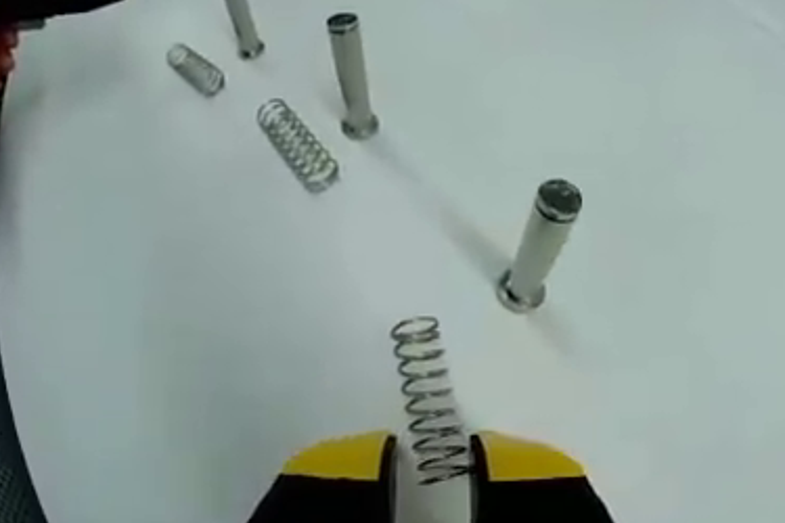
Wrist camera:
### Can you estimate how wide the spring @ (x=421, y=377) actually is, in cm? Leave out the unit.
1.6

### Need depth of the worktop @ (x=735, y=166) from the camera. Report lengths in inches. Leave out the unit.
7.3

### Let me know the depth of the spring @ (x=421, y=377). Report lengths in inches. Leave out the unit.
5.5

